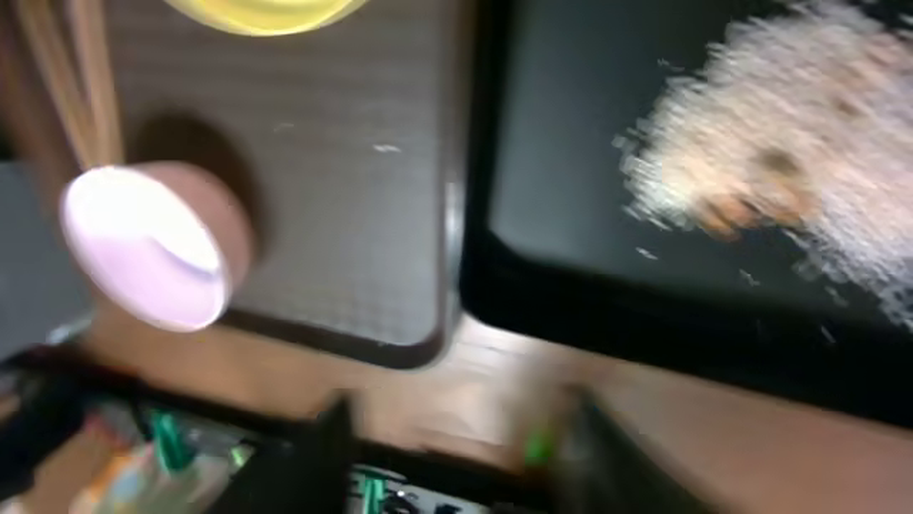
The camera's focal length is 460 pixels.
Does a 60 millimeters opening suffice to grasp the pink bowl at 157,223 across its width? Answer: No.
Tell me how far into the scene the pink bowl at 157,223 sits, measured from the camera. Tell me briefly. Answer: Relative to the camera, the pink bowl at 157,223 sits at a depth of 34.2 centimeters.
